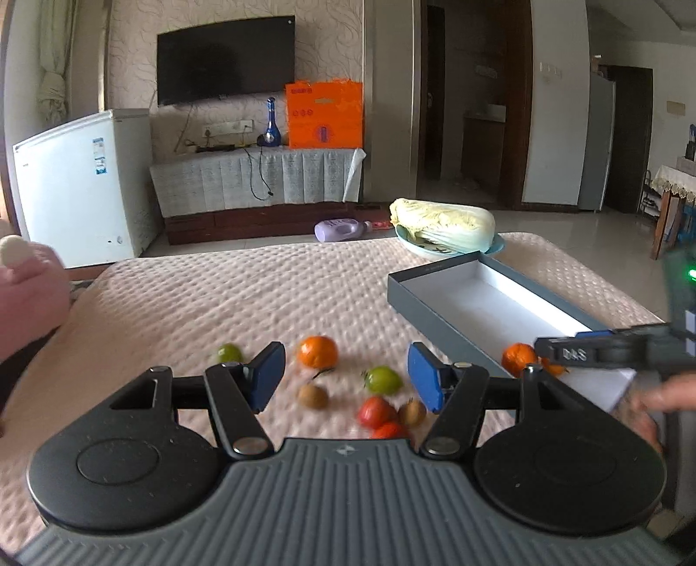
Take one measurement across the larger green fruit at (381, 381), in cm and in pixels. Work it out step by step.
Real size ≈ 3.6 cm
Endpoints: (363, 381), (403, 381)
Size in the image = 403 − 363 = 40 px
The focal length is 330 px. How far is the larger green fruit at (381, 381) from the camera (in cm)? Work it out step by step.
Distance = focal length × real size / size in the image = 330 × 3.6 / 40 = 29.7 cm
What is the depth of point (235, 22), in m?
1.517
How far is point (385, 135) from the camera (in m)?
2.091
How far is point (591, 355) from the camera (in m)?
0.172
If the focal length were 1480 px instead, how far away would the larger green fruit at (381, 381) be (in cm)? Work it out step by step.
Distance = focal length × real size / size in the image = 1480 × 3.6 / 40 = 133.2 cm
